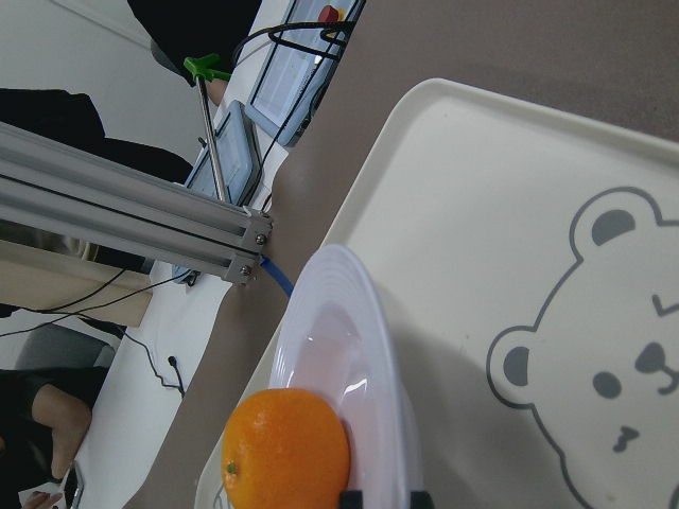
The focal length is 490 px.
1. I'm trying to figure out if the surface at x=441, y=357 or the surface at x=88, y=422 is closer to the camera. Which?
the surface at x=441, y=357
2. The surface at x=575, y=489 from the surface at x=430, y=347, distance, in centimetres?
around 9.4 centimeters
3. When you look at this picture and think about how far things are from the camera, which would you say is nearer, the surface at x=575, y=489 or the surface at x=524, y=126?
the surface at x=575, y=489
